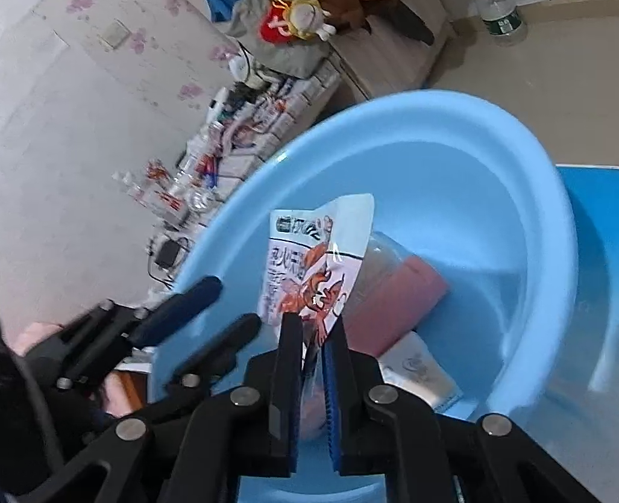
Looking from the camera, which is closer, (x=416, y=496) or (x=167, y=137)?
(x=416, y=496)

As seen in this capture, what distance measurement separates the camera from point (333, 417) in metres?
0.08

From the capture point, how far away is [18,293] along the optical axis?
0.95m

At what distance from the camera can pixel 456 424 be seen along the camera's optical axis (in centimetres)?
7.3

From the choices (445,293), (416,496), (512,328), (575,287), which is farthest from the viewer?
(445,293)

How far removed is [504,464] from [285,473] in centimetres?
4.5

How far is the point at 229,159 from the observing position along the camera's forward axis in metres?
1.02

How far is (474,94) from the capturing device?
112.6 cm

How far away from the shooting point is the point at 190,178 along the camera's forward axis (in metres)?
1.03

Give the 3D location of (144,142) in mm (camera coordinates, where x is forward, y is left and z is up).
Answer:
(1122, 561, 362)

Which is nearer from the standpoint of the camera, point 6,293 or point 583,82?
point 583,82

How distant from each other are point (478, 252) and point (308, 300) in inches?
5.15

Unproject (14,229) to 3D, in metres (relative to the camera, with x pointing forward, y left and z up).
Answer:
(0.913, 0.957, 0.052)

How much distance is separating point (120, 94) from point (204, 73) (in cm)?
31.9

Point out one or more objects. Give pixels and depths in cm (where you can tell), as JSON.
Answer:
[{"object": "white snack packet", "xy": [299, 270]}, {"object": "pink pouch", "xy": [390, 301], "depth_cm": 21.2}, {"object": "water bottle", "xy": [498, 5]}]

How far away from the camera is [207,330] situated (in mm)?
248

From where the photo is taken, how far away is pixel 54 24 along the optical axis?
81.7 cm

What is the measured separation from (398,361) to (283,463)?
0.430 ft
